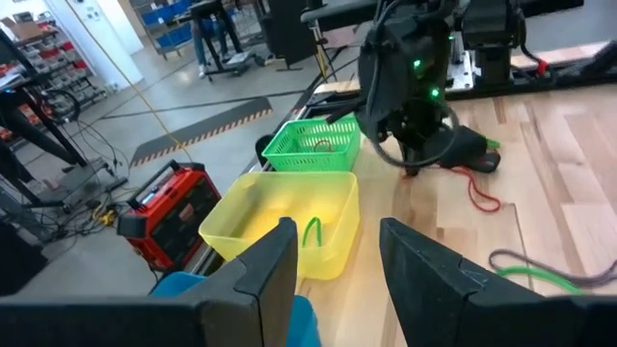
remaining stroke from the gripper tips to the yellow basket at pixel x=266, y=197 (cm) ... 34.9
gripper lateral delta to the yellow basket at pixel x=266, y=197 (cm; count right as positive) ... -8.1
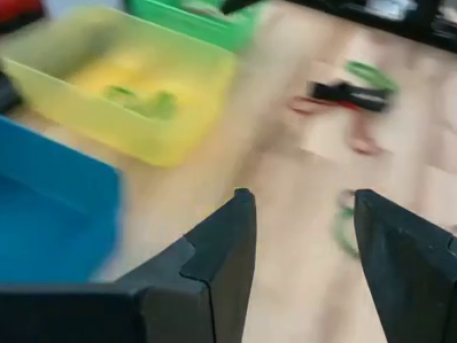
remaining stroke from the gripper tips to the green basket at pixel x=161, y=8 (cm) ... 37.8
gripper lateral delta to the yellow basket at pixel x=128, y=80 (cm; positive means right) ... -17.6
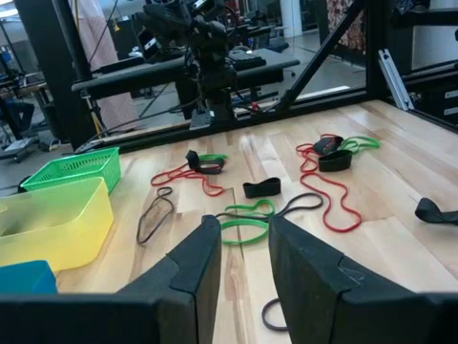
remaining stroke from the gripper tips to the yellow basket at pixel x=54, y=237 (cm) ... 21.0
gripper lateral delta to the blue bin at pixel x=27, y=277 (cm; positive means right) ... -19.6
